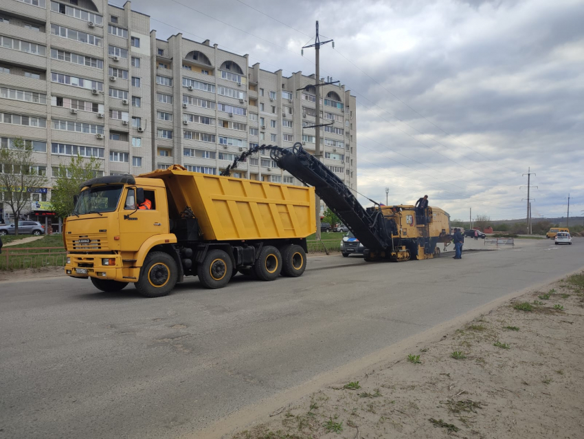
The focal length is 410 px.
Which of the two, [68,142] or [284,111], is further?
[284,111]

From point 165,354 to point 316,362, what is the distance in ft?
6.36

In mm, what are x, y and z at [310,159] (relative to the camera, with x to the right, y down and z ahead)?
(700, -2201, 15102)

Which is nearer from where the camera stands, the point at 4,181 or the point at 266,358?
the point at 266,358

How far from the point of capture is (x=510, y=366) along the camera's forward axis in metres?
4.61

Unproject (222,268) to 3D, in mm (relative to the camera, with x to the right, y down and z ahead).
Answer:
(-1848, 1315, 10914)

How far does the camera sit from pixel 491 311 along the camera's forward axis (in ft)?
25.2

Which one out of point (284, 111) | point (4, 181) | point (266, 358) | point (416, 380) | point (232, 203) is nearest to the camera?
point (416, 380)

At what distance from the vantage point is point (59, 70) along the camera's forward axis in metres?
43.3

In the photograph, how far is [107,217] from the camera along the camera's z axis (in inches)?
348

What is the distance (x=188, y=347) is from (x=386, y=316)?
368 cm

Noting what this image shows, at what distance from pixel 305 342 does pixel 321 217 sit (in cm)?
6491

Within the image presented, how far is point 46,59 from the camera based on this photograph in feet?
139

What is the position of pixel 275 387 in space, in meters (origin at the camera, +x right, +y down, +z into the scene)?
(-0.17, 1.73, 4.22)

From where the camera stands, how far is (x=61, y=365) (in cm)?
475

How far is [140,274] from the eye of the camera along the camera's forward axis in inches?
359

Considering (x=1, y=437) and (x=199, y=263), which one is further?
(x=199, y=263)

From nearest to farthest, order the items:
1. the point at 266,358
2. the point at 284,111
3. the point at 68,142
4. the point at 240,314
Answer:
the point at 266,358 < the point at 240,314 < the point at 68,142 < the point at 284,111

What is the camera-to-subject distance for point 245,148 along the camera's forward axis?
62281 mm

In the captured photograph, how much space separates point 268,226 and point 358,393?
28.9 feet

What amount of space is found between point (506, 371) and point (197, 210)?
317 inches

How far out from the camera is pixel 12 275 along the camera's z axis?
47.2ft

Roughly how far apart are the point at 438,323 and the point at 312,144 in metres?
70.4
